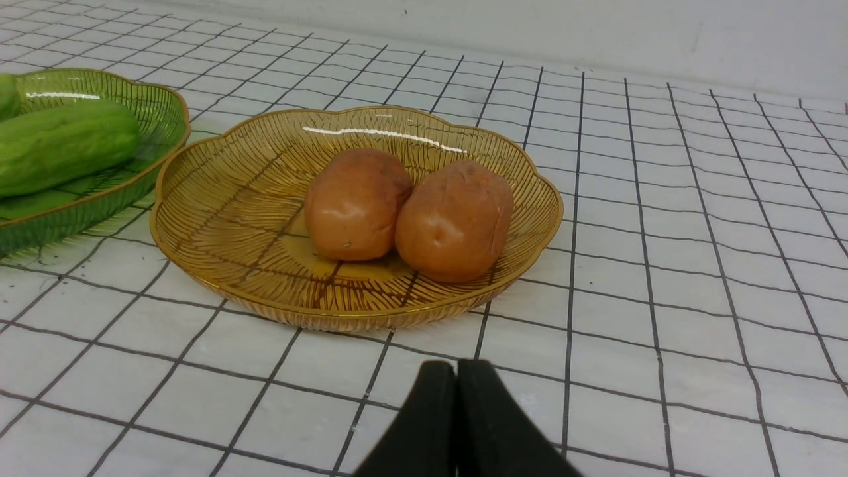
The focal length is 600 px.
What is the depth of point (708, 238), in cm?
44.2
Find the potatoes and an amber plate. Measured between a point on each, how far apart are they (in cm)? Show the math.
Potatoes: at (358, 201), depth ≈ 34.5 cm
Amber plate: at (218, 218), depth ≈ 40.1 cm
Gap across the image ≈ 10.0 cm
Depth gap = 40.1 − 34.5 = 5.6 cm
Distance = √(gap across the image² + depth gap²) = √(10.0² + 5.6²) = 11.5 cm
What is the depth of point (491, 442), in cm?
8.4
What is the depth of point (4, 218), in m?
0.393
